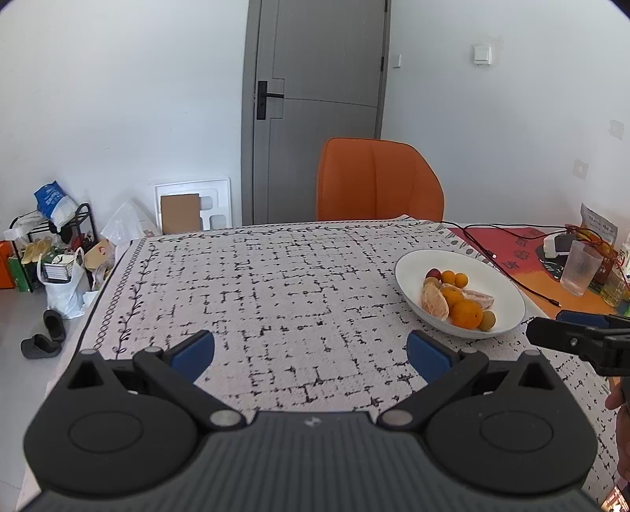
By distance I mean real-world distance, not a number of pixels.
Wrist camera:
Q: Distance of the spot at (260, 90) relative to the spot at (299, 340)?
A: approx. 5.1 feet
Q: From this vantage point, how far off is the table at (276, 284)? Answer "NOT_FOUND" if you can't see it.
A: approx. 1.3 feet
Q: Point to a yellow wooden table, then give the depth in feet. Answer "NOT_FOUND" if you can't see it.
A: NOT_FOUND
